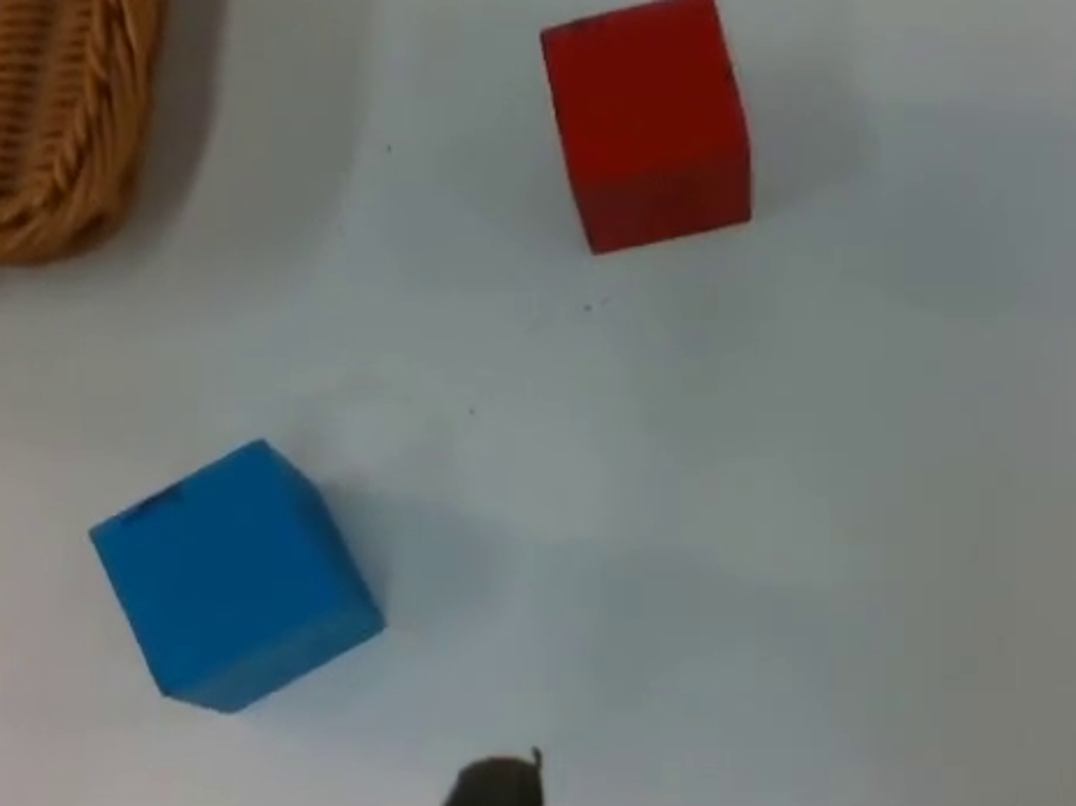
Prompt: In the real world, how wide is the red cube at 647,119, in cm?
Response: 5

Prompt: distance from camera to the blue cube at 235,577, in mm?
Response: 351

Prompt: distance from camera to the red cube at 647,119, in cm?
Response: 37

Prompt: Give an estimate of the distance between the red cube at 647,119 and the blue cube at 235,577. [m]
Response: 0.16

